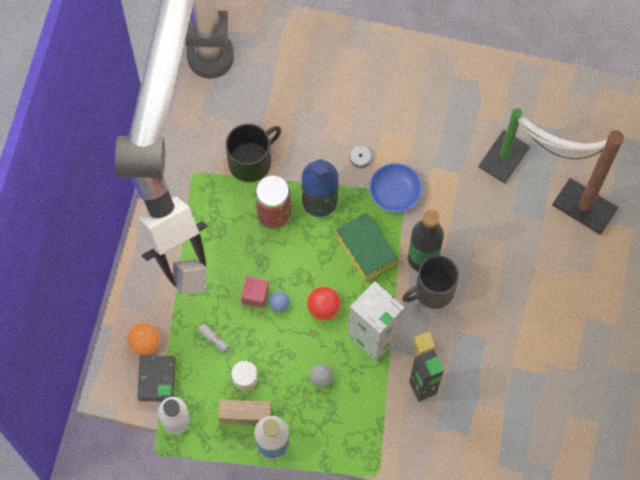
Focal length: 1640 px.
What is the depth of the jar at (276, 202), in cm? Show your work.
True size ~ 6.5 cm
Edges: (256, 202), (290, 202)
Apparent size = 290 - 256 = 34 px
Depth = focal length * true size / apparent size = 1640 * 6.5 / 34 = 313.5 cm
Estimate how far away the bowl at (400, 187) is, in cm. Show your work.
True size ~ 10.1 cm
Edges: (369, 187), (421, 187)
Apparent size = 421 - 369 = 52 px
Depth = focal length * true size / apparent size = 1640 * 10.1 / 52 = 318.5 cm
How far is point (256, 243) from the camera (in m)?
3.169
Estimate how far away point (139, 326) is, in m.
3.061
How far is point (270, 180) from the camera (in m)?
3.078
